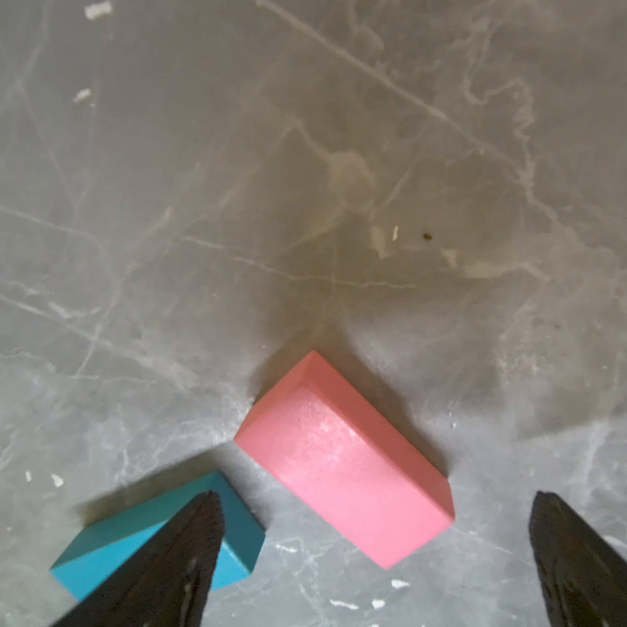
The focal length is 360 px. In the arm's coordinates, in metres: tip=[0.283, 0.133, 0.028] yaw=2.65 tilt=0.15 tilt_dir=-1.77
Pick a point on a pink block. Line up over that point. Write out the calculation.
Pink block: pixel (312, 432)
Where the gripper would land: (371, 496)
Offset right in the picture ≈ -0.016 m
Offset up in the picture ≈ 0.019 m
Picture right, in the arm's axes = (cos(yaw), sin(yaw)) = (cos(2.65), sin(2.65)) = (-0.882, 0.472)
Picture up, in the arm's axes = (-sin(yaw), cos(yaw)) = (-0.472, -0.882)
Move = offset right * picture right + offset up * picture up = -0.016 * (-0.882, 0.472) + 0.019 * (-0.472, -0.882) = (0.005, -0.024) m
Target = tip + move = (0.283, 0.133) + (0.005, -0.024) = (0.288, 0.109) m
Distance to move = sqrt(0.005^2 + (-0.024)^2) = 0.025 m
Lined up already (within 0.02 m)? 0.025 >= 0.02, so no
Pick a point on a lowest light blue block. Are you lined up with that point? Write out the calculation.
Lowest light blue block: pixel (104, 544)
Where the gripper would land: (371, 496)
Offset right in the picture ≈ -0.082 m
Offset up in the picture ≈ -0.022 m
Picture right, in the arm's axes = (cos(yaw), sin(yaw)) = (cos(2.65), sin(2.65)) = (-0.882, 0.472)
Picture up, in the arm's axes = (-sin(yaw), cos(yaw)) = (-0.472, -0.882)
Move = offset right * picture right + offset up * picture up = -0.082 * (-0.882, 0.472) + (-0.022) * (-0.472, -0.882) = (0.083, -0.019) m
Target = tip + move = (0.283, 0.133) + (0.083, -0.019) = (0.366, 0.114) m
Distance to move = sqrt(0.083^2 + (-0.019)^2) = 0.085 m
Lined up (within 0.02 m)? 0.085 >= 0.02, so no
